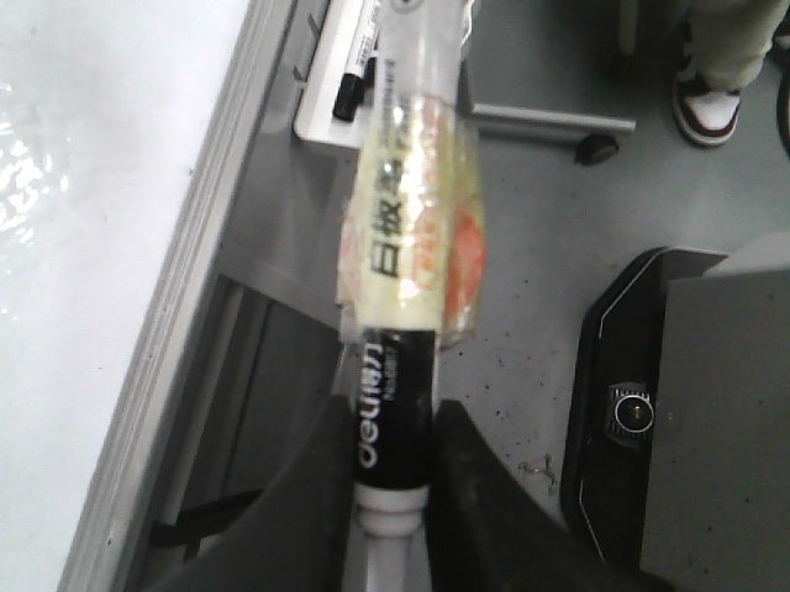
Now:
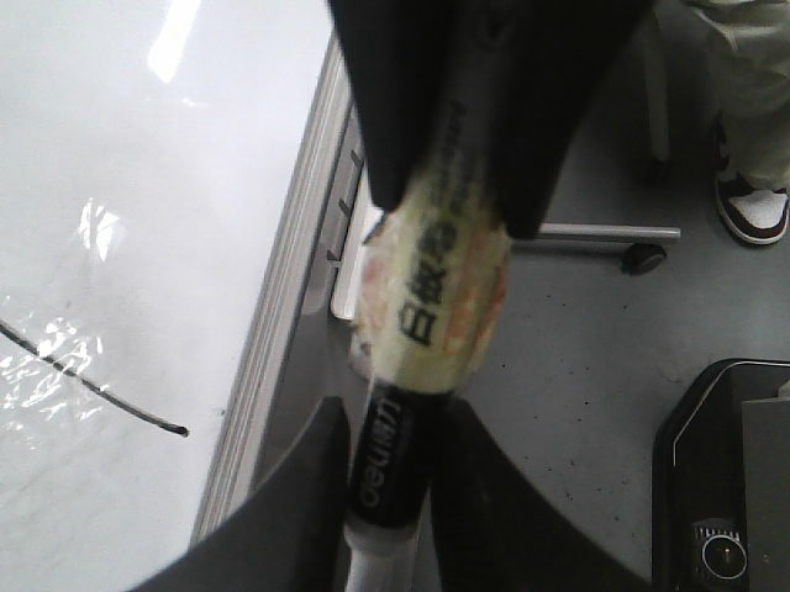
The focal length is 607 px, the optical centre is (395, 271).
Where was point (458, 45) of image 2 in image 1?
moved
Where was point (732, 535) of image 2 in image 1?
[643, 396]
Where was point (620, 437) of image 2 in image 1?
[553, 314]
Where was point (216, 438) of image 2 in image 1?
[184, 194]
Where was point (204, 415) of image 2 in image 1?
[173, 168]
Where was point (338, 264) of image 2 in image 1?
[304, 85]
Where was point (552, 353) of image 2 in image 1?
[500, 235]
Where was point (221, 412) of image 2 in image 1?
[189, 171]
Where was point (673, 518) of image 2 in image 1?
[592, 382]
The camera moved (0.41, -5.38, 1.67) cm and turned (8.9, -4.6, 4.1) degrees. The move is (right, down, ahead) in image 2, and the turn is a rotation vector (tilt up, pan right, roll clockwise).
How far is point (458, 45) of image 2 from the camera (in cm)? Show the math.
Match in image 1: it moved, so can't triangulate
Depth ≈ 8.5 cm
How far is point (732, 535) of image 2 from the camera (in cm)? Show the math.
Match in image 1: (643, 396)
Lens distortion: small
Without the rotation = (643, 396) rotated by (-8.9, 4.6, -4.1) degrees = (727, 484)
Shift in y = 484 − 535 = -51 px
Pixels from centre = 484 − 271 = 213 px
Depth = (focal length × move down − pixels from centre × move ahead) / shift = (607 × (-5.38) − 213 × 1.67) / (-51) = (-3265.66 − 355.71) / (-51) = -3621.37 / (-51) = 71.0 cm
